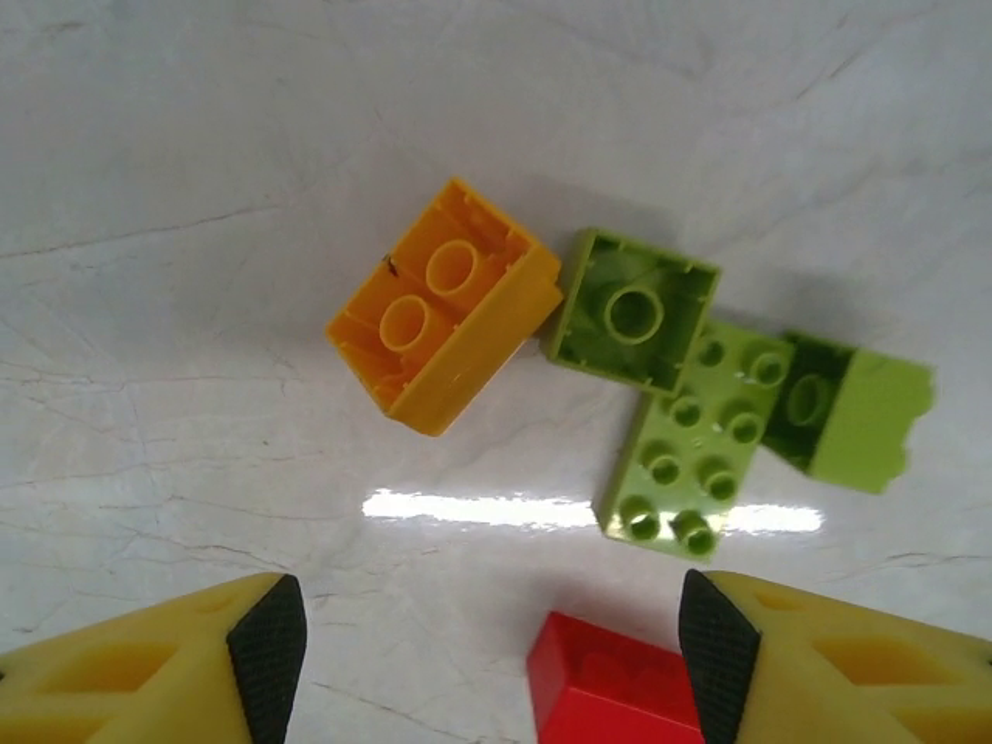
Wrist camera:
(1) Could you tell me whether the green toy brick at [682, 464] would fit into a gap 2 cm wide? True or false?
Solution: false
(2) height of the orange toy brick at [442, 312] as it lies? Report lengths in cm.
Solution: roughly 4 cm
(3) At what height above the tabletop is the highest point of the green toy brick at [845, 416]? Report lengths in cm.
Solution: roughly 3 cm
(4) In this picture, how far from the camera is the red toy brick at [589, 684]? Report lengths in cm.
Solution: roughly 15 cm
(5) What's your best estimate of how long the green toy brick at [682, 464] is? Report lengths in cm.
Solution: roughly 6 cm
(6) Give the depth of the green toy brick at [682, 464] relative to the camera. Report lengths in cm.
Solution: roughly 15 cm
